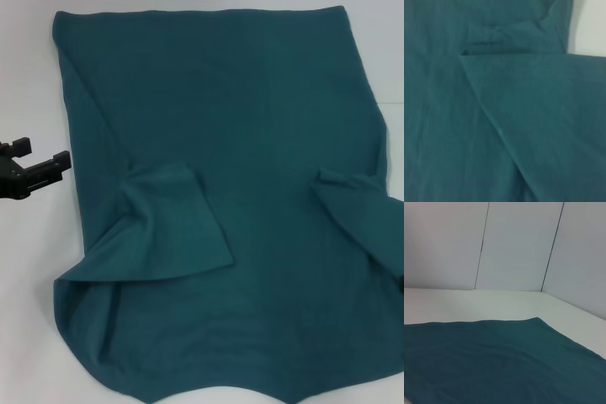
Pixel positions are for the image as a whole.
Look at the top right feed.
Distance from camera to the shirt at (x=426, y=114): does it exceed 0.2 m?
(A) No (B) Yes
(B)
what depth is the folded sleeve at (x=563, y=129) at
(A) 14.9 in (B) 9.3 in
(B)
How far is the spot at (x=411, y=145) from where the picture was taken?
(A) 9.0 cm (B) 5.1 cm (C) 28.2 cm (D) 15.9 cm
(C)
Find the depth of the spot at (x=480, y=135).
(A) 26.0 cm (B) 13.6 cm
(A)
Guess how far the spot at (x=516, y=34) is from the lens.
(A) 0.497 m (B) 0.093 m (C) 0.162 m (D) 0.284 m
(D)
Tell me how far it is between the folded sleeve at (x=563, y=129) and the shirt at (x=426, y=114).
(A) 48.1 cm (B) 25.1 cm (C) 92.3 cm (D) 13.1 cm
(D)
